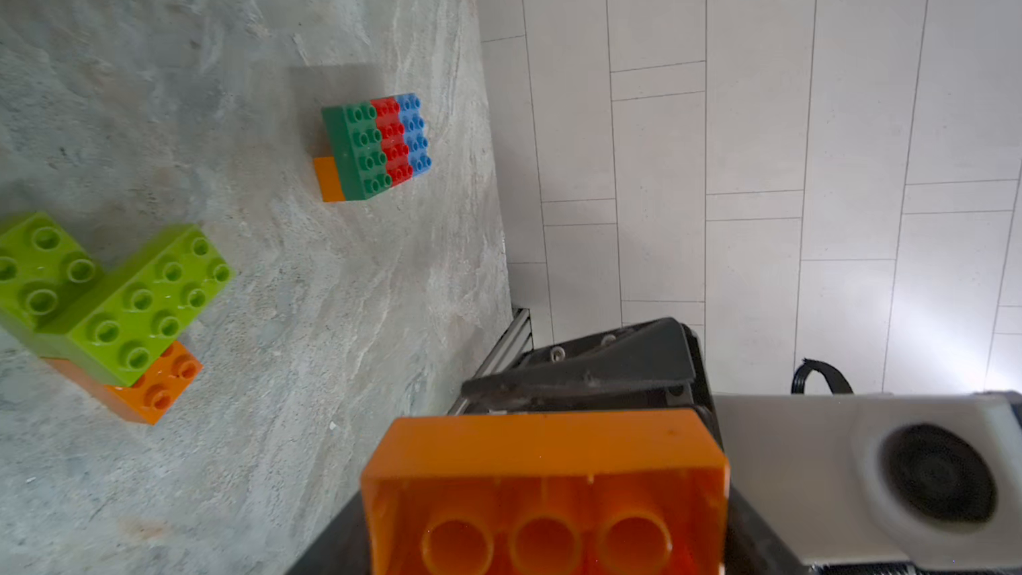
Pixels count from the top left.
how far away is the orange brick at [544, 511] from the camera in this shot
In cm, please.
7.2 cm.
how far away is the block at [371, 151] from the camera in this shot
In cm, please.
33.5 cm.
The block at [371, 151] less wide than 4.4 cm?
Yes.
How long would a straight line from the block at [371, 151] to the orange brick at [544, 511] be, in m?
0.310 m.
